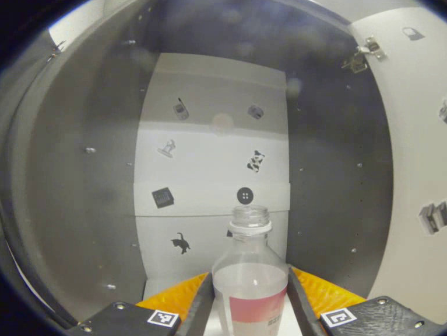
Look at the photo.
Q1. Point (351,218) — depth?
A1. Approximately 26.2 cm.

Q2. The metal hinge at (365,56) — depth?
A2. Approximately 20.6 cm.

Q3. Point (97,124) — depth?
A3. Approximately 16.4 cm.

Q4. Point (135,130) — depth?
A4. Approximately 35.3 cm.

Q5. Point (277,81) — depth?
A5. Approximately 49.6 cm.

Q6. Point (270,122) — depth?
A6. Approximately 47.7 cm.

